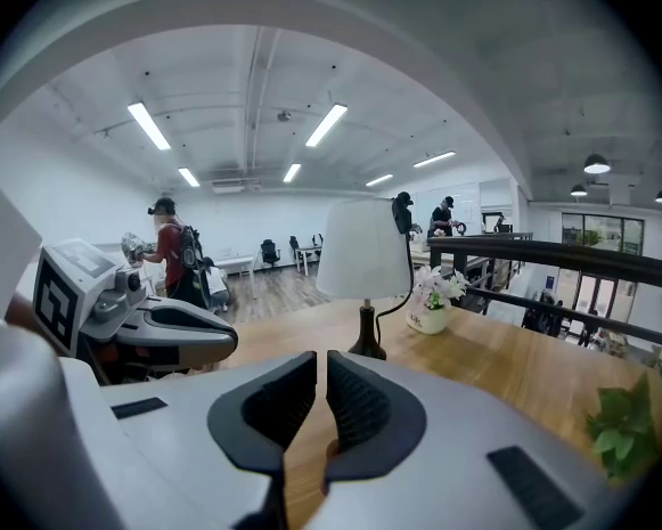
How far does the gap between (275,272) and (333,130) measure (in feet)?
14.97

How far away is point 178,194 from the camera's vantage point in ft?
14.51

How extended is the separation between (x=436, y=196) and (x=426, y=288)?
19.988ft

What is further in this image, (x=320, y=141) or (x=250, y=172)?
(x=250, y=172)

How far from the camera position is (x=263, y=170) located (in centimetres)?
506.9

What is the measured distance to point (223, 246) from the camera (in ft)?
17.23

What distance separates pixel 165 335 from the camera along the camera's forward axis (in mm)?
96

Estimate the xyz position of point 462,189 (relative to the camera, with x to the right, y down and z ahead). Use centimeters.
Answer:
(398.3, -226.3, 432.4)

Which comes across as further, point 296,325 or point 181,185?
point 181,185

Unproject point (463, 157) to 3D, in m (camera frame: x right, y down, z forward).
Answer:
(4.011, -3.205, 4.022)

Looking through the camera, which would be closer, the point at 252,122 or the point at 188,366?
the point at 188,366

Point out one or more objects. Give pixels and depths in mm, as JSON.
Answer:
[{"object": "lamp", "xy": [365, 253], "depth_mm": 289}]

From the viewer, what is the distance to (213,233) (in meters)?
5.07

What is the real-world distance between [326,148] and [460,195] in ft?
13.99

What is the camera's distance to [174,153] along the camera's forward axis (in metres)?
2.76

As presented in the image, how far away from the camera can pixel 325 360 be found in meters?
0.42

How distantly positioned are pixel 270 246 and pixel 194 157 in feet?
11.72

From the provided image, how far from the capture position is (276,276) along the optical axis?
5136mm
